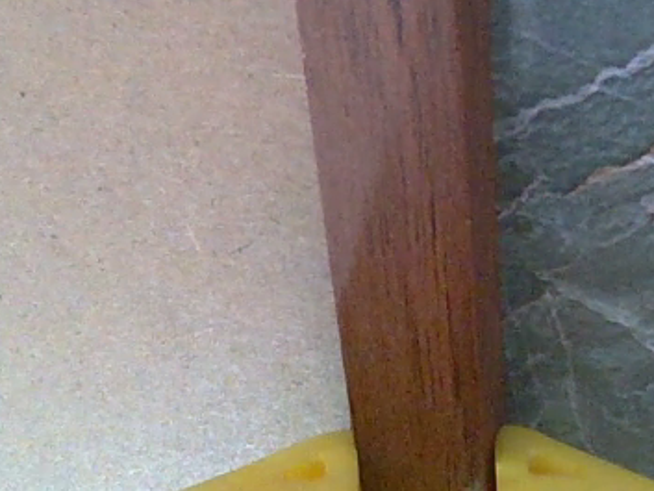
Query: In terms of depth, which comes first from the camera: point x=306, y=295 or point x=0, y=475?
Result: Point x=306, y=295.
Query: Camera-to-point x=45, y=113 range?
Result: 0.098 meters.
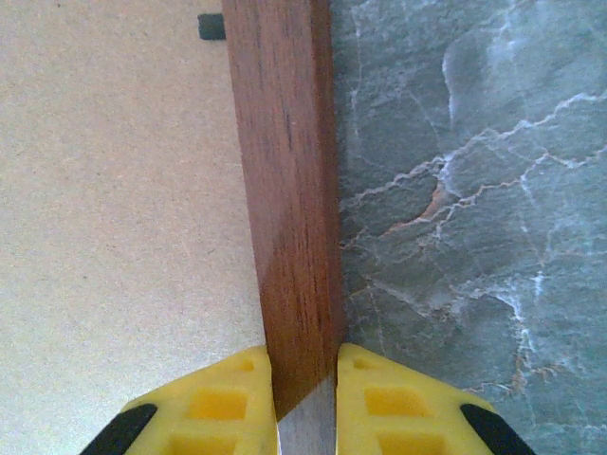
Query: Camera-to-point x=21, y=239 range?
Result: 0.108 meters.
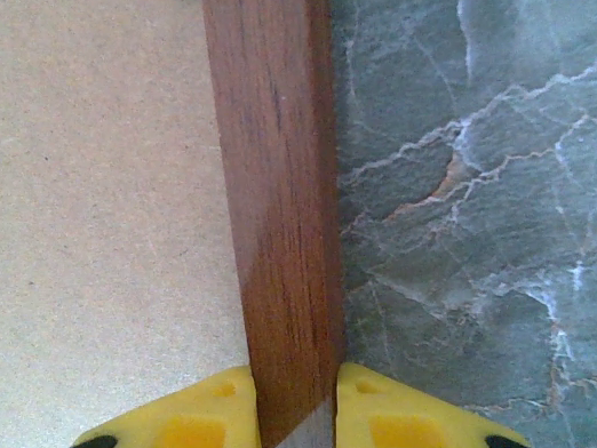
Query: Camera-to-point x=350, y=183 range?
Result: 0.081 meters.
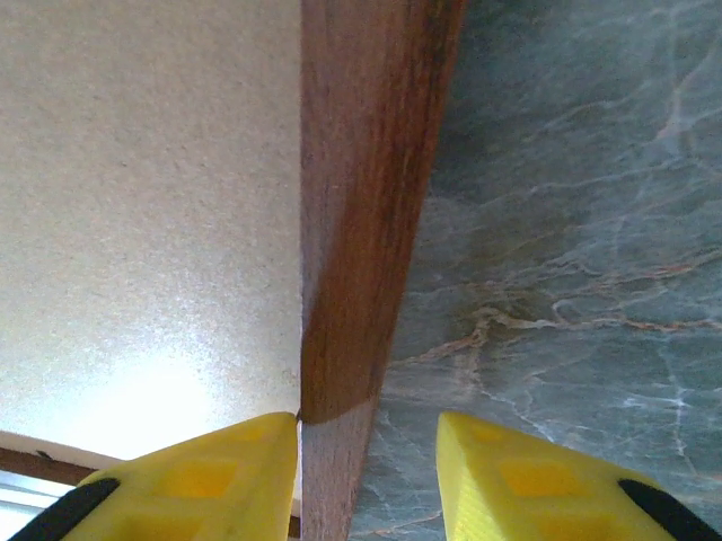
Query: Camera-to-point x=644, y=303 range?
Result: 0.075 meters.
